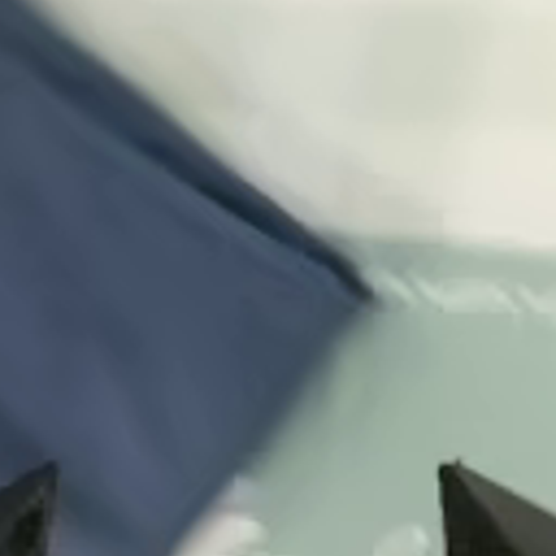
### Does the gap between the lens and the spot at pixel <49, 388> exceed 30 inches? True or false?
false

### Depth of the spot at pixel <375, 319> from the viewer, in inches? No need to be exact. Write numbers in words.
fifteen inches

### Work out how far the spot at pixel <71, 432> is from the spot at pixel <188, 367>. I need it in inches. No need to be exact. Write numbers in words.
three inches

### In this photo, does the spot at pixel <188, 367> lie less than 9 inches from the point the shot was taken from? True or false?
false

